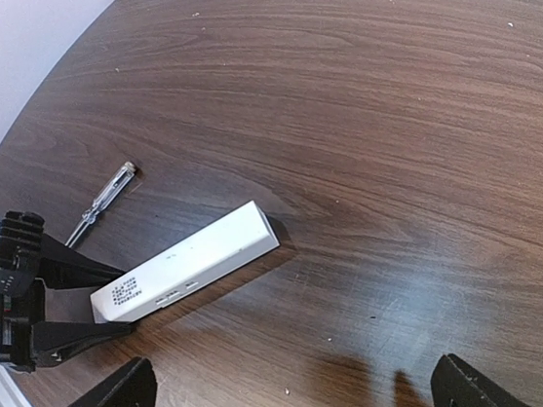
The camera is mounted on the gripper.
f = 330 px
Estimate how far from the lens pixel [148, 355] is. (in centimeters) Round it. About 22 centimeters.
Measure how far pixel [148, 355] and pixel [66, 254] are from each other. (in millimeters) That's roughly 97 millimeters.
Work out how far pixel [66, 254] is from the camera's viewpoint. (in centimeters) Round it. Looks like 22 centimeters.
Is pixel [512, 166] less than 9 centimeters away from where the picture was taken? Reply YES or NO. NO
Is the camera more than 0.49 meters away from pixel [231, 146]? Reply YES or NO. NO
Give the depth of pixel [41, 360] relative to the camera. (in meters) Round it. Around 0.18 meters.
